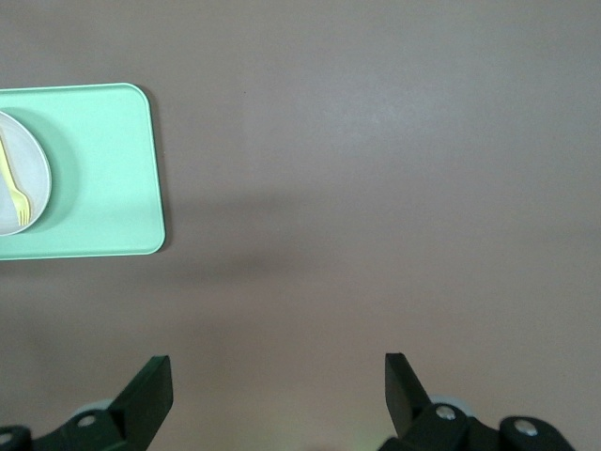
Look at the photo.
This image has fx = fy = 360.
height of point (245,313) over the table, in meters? 0.000 metres
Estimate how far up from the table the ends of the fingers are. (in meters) 0.425 metres
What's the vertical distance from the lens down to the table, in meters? 0.573 metres
